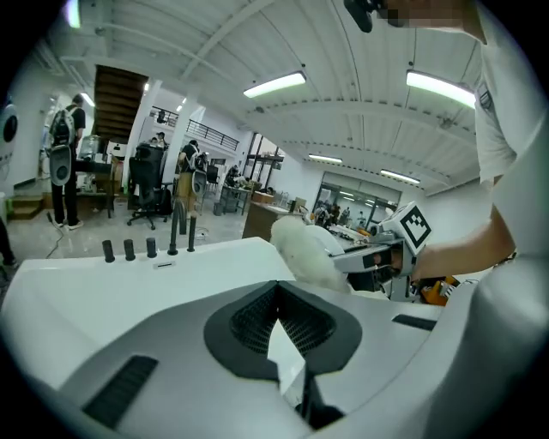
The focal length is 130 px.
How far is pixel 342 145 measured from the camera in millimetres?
3321

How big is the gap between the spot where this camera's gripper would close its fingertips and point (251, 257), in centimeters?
88.1

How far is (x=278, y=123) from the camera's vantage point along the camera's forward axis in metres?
3.243

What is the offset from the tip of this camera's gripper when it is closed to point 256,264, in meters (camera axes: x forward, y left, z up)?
(0.843, 0.154, -0.296)

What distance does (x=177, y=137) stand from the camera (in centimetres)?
198.0

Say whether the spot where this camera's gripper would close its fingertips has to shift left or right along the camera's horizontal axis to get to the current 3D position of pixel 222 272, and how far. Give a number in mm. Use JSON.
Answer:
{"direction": "left", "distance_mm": 341}

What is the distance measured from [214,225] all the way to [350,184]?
5.308 m

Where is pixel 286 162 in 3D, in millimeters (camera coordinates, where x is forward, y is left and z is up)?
(5663, -537, 2586)

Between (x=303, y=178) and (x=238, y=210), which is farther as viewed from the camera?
(x=303, y=178)

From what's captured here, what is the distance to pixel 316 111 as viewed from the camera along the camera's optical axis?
1971mm

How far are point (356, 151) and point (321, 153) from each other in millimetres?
1429

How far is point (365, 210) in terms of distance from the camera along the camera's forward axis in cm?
480.1

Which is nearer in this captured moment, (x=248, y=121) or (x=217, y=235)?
(x=217, y=235)

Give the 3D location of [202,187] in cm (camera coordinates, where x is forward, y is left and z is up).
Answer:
(215.2, 131.4, 57.3)

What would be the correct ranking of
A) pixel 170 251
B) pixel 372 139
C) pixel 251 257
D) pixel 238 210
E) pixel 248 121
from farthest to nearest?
pixel 238 210
pixel 248 121
pixel 372 139
pixel 251 257
pixel 170 251

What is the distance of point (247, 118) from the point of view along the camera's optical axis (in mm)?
3018

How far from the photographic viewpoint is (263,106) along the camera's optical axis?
99.27 inches

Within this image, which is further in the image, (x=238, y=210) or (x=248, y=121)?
(x=238, y=210)

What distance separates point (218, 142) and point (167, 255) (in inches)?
315.94

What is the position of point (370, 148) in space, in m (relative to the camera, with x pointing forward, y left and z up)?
(2.825, -2.585, 1.913)

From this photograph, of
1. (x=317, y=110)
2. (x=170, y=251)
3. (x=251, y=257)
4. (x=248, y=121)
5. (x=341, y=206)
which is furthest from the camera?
(x=341, y=206)

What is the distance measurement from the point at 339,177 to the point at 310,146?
1.931m

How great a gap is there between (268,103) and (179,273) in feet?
11.203

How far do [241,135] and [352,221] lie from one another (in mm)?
7073

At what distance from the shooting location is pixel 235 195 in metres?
3.645

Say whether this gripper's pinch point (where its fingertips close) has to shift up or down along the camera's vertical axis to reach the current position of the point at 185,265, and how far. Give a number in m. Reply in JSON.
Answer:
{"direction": "down", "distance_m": 0.187}

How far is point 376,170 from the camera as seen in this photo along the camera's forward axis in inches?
158.67
